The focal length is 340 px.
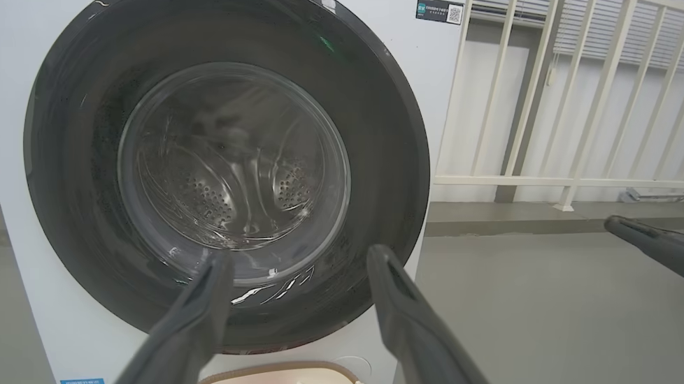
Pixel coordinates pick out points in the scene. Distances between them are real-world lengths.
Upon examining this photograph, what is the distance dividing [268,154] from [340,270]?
20.7 centimetres

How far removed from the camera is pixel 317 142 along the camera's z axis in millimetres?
500

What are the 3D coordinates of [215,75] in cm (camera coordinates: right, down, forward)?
(-16.0, -14.8, 43.0)

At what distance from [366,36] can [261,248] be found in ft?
1.099

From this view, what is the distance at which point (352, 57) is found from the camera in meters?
0.422

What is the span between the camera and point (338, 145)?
0.496 meters

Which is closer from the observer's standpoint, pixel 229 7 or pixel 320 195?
pixel 229 7

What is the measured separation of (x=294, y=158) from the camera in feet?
1.682

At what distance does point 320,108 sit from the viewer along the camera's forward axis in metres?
0.472

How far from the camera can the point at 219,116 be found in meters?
0.463

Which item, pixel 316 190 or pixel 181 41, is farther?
pixel 316 190

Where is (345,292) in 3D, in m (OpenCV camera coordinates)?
(0.006, 0.154, 0.513)

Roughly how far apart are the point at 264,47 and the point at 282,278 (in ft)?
1.068

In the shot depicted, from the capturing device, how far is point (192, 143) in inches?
18.44

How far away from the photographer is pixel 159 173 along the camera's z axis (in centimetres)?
45.6

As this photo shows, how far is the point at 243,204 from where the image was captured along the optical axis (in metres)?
0.518

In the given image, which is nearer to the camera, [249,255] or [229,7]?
[229,7]

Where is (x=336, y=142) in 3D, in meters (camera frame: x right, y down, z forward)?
(-0.009, -0.071, 0.494)

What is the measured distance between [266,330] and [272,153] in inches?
10.52

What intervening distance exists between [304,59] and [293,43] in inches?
0.92

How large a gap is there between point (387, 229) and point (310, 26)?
0.935 ft
